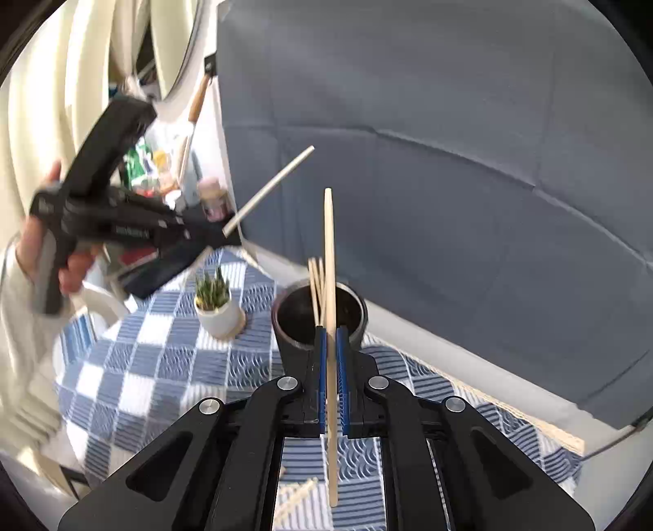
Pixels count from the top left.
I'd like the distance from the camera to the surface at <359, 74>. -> 242 millimeters
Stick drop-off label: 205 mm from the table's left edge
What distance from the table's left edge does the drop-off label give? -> The label gives 205 mm from the table's left edge.
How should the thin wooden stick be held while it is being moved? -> Gently but firmly, without bending it.
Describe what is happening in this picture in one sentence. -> A black gripper holds a thin wooden stick upright near a dark cup of sticks, while a person's hand on the left works a second gripper holding another stick over a patterned cloth.
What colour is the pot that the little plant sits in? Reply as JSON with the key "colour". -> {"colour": "white"}
